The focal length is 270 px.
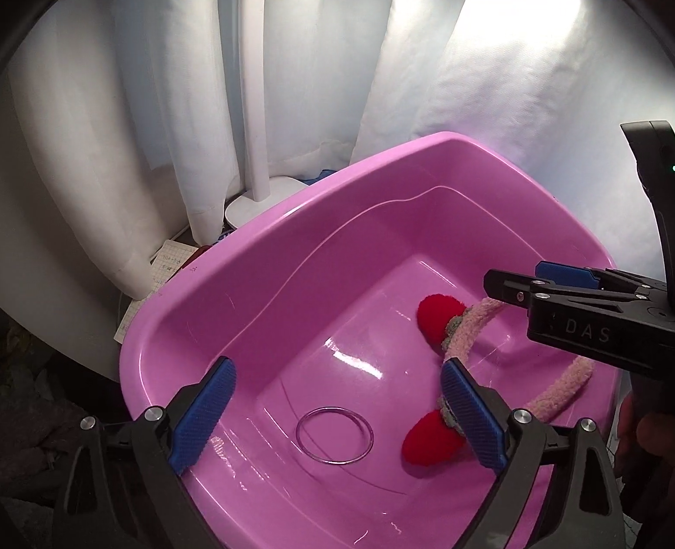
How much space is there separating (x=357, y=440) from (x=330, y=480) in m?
0.053

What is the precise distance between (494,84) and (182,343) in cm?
32.5

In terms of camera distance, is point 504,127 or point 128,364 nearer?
point 128,364

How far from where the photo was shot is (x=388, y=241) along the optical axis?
27.9 cm

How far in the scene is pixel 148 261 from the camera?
0.331 metres

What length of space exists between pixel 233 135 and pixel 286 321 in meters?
0.265

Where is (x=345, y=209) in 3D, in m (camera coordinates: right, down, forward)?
(0.005, -0.046, 0.184)

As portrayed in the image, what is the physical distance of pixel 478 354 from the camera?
0.296 metres

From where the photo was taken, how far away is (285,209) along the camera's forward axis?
14.7 centimetres

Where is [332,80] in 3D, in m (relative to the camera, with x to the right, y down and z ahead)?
(-0.008, -0.281, 0.311)

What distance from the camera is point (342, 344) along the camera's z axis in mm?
294

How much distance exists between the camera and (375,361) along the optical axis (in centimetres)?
28.7

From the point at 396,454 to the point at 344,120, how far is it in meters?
0.468

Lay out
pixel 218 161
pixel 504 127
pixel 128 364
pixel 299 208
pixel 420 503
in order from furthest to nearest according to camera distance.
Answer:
1. pixel 218 161
2. pixel 504 127
3. pixel 420 503
4. pixel 299 208
5. pixel 128 364

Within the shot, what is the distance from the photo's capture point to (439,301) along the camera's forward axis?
0.979ft

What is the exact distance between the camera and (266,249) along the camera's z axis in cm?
14.5

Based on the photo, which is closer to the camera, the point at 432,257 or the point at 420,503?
the point at 420,503
